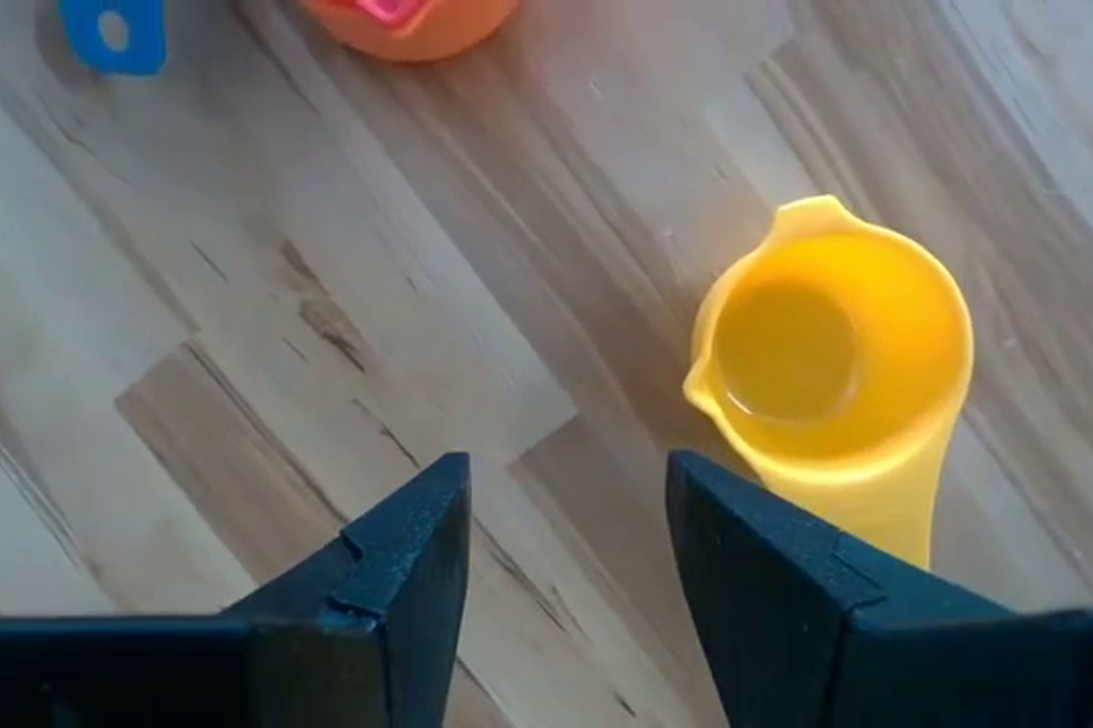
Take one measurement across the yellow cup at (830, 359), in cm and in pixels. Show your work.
True size ≈ 7.4 cm
Opposite edges: (708, 294), (952, 425)
Size in the image = √((952 - 708)² + (425 - 294)²) = 277 px
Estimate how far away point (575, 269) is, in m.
0.218
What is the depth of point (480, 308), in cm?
22.2
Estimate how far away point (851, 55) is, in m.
0.205
